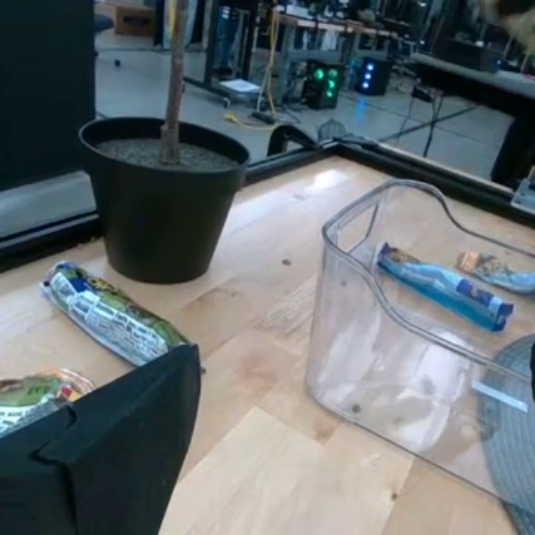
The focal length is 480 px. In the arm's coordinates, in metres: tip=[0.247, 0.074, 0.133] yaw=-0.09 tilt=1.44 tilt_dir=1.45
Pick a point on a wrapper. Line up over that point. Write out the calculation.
Wrapper: pixel (430, 280)
Where the gripper would land: below the picture
Gap right in the picture ≈ 0.122 m
Gap up in the picture ≈ 0.300 m
Picture right, in the arm's axes = (cos(yaw), sin(yaw)) = (cos(-0.09), sin(-0.09)) = (0.996, -0.090)
Picture up, in the arm's axes = (-sin(yaw), cos(yaw)) = (0.090, 0.996)
Move = gap right × picture right + gap up × picture up = 0.122 × (0.996, -0.090) + 0.300 × (0.090, 0.996) = (0.149, 0.288) m
New position = tip + move = (0.247, 0.074) + (0.149, 0.288) = (0.396, 0.362) m
Length of the move = √(0.149² + 0.288²) = 0.324 m
Lined up before moving (within 0.02 m)? 0.324 ≥ 0.02, so no
